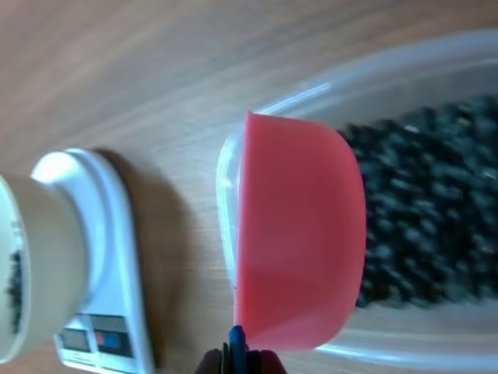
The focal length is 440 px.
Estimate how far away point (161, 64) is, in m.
0.362
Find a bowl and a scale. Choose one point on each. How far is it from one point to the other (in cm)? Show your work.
Bowl: pixel (29, 231), depth ≈ 32.4 cm
Scale: pixel (101, 340), depth ≈ 41.5 cm
Gap across the image ≈ 11.1 cm
Depth gap = 41.5 - 32.4 = 9.1 cm
Total distance = √(gap across the image² + depth gap²) = √(11.1² + 9.1²) = 14.4 cm
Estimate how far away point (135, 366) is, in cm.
38.5
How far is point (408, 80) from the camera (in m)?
0.169
